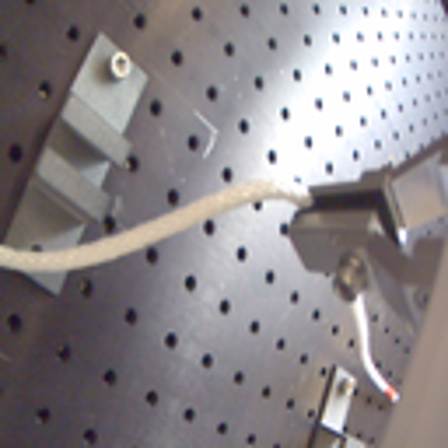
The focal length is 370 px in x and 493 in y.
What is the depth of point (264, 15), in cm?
21.5
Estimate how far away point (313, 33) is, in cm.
24.1
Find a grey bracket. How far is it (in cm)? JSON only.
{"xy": [64, 194], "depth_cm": 12.4}
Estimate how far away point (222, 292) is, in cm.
20.0
